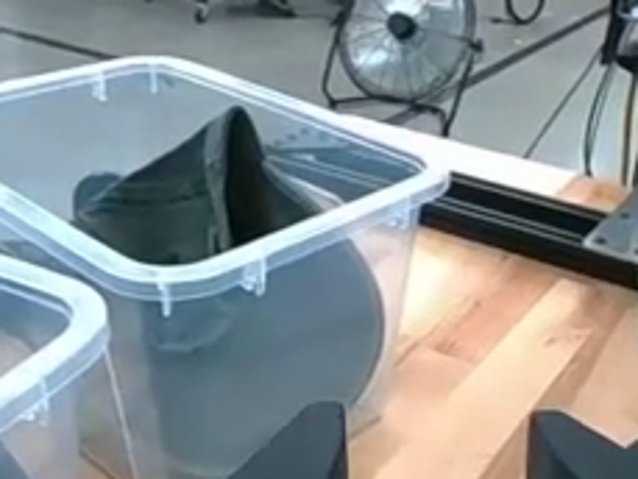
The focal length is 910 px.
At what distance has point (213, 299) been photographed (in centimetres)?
37.6

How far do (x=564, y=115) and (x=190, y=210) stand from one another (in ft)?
9.18

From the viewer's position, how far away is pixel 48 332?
0.34 meters

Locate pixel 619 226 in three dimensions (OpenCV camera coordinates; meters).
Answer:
(0.225, -0.009, 0.664)

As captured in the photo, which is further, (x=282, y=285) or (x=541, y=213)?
(x=541, y=213)

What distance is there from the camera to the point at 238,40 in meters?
3.81

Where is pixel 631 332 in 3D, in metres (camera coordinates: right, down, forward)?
(0.213, 0.064, 0.600)

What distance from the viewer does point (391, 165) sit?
0.49 meters

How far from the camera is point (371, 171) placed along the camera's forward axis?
498mm

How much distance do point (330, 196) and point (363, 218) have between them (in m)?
0.11

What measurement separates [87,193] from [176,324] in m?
0.24

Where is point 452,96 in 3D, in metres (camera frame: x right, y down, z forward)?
(0.477, -0.505, 3.208)

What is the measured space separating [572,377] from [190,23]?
11.950ft

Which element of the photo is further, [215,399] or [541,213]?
[541,213]

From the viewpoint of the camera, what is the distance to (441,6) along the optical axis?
3080 millimetres

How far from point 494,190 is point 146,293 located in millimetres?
445

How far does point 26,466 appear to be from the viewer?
0.30 metres

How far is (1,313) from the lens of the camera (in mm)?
348

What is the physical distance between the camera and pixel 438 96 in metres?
3.13

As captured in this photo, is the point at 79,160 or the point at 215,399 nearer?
the point at 215,399

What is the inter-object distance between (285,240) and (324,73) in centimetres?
317.5
